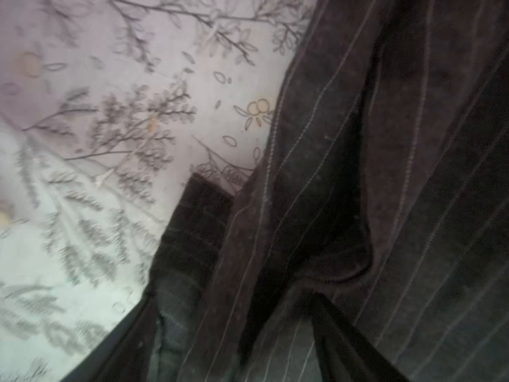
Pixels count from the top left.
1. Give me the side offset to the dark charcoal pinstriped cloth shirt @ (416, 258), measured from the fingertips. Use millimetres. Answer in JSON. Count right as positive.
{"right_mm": 74}
